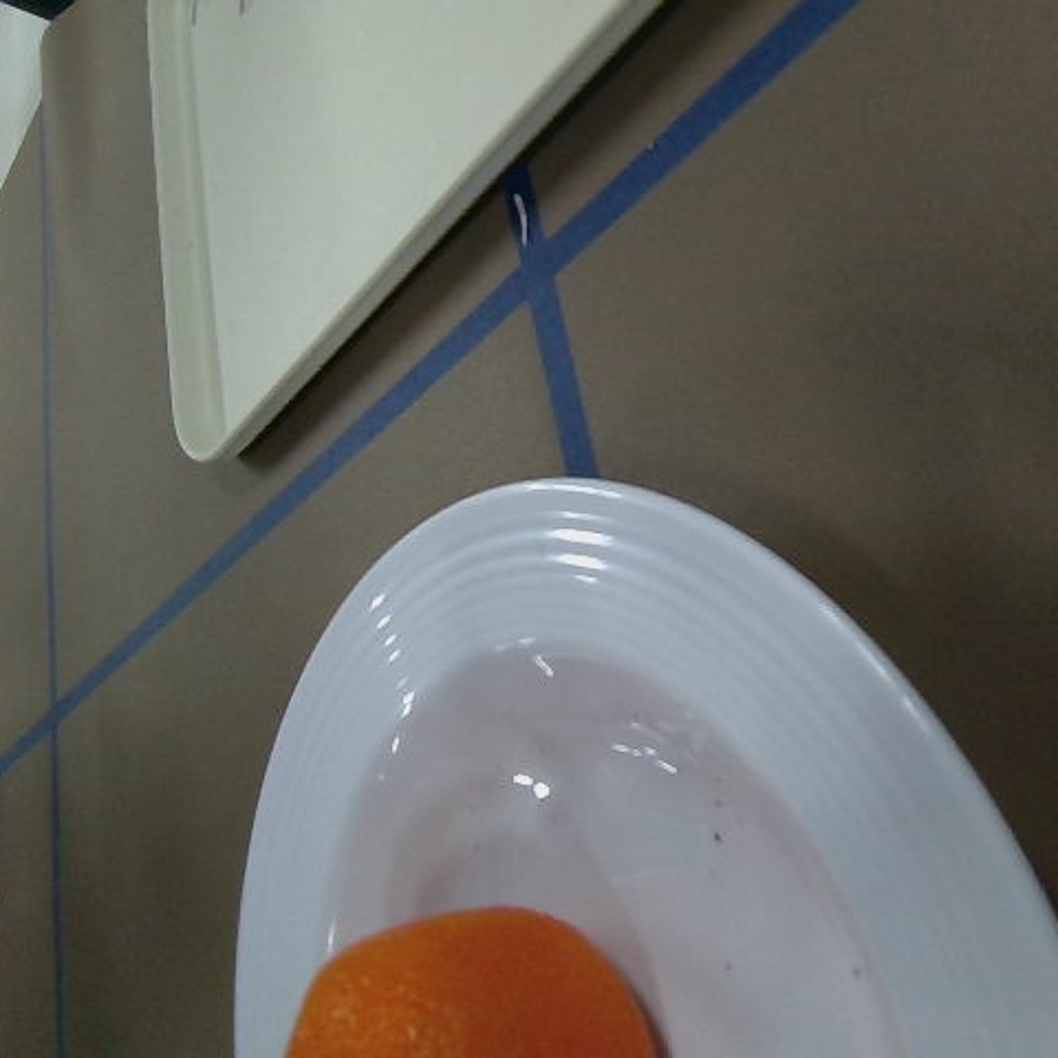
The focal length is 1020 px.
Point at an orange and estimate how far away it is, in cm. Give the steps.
Pixel: (492, 981)
Opposite edges: (311, 983), (627, 983)
Apparent size = 627 - 311 = 316 px
Actual size ≈ 6.1 cm
Depth = focal length × actual size / apparent size = 1020 × 6.1 / 316 = 19.7 cm
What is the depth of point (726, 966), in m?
0.175
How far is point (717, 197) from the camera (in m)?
0.213
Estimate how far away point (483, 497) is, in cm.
20.0
